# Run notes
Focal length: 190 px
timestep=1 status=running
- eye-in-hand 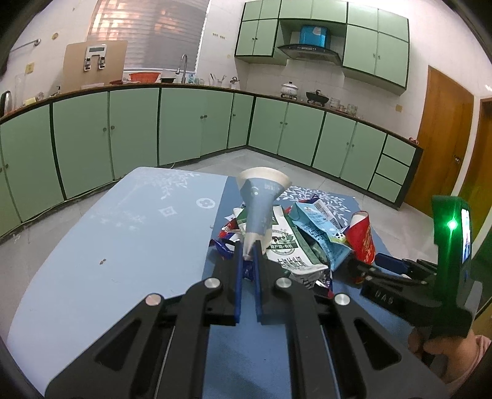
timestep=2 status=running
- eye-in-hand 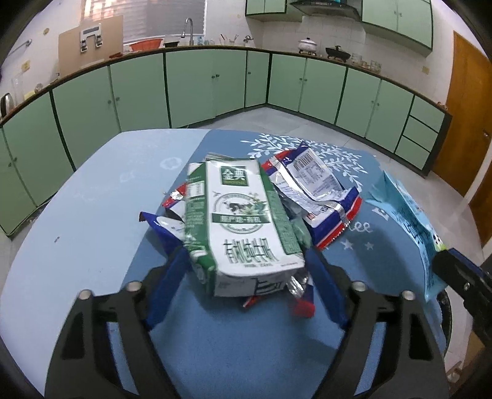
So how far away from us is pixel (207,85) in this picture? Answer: 4.8 ft
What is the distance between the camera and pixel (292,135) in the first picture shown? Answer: 7.1 ft
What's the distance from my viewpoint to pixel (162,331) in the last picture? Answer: 0.3 ft
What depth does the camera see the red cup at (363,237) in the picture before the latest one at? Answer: 0.7 ft
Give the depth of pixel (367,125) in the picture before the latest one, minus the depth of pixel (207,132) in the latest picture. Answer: 4.2 ft
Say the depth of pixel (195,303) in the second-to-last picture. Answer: 0.2 ft
